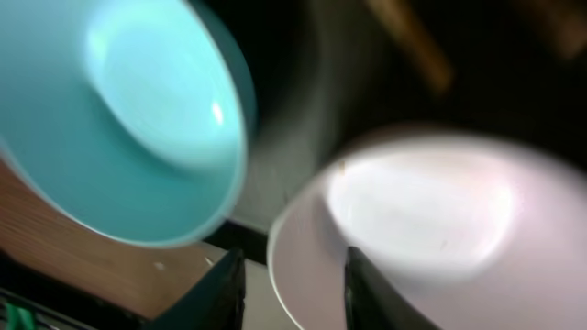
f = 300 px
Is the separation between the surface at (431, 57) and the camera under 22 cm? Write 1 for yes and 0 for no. 1
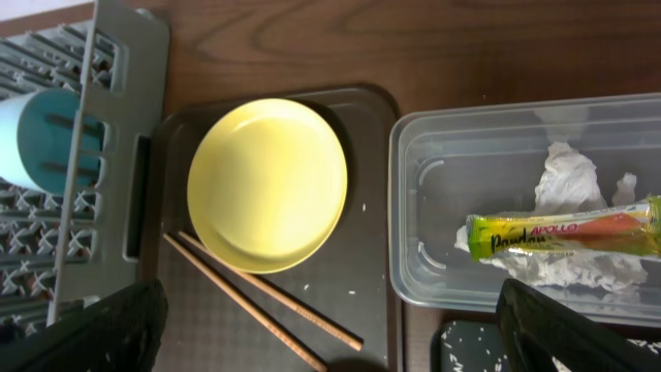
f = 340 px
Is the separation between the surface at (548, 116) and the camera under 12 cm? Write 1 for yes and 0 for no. 0
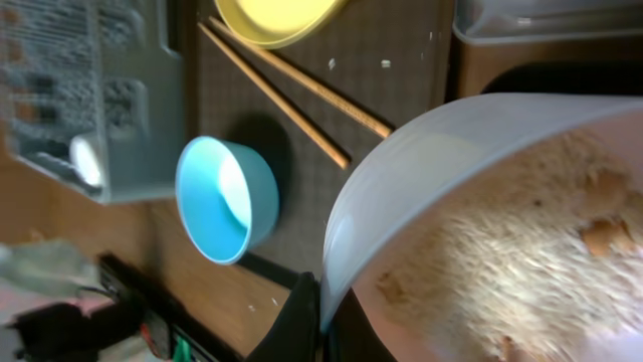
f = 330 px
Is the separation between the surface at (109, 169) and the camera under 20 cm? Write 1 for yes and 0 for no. 0
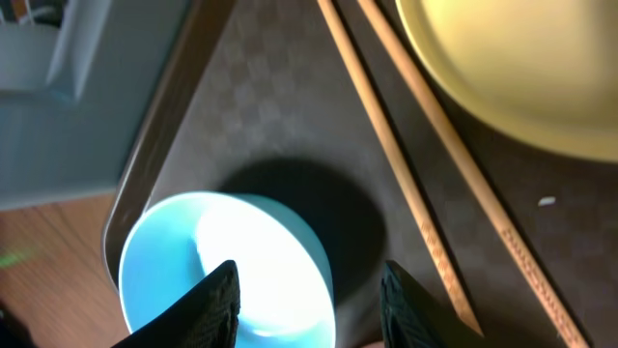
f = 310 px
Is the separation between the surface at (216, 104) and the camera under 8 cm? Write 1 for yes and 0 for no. 0
